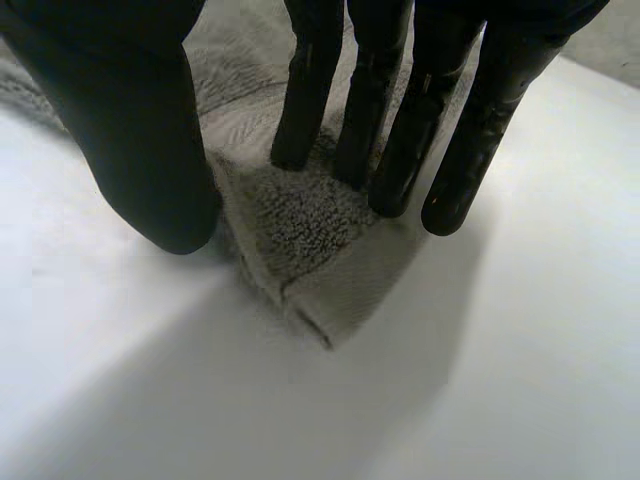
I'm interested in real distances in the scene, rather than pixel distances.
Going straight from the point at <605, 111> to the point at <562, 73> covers 85 mm.
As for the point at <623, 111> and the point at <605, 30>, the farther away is the point at <605, 30>.
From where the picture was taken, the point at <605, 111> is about 406 mm away.
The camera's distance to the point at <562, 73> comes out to 463 mm.
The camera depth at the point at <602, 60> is 497 mm.
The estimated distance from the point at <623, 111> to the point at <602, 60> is 127 mm.
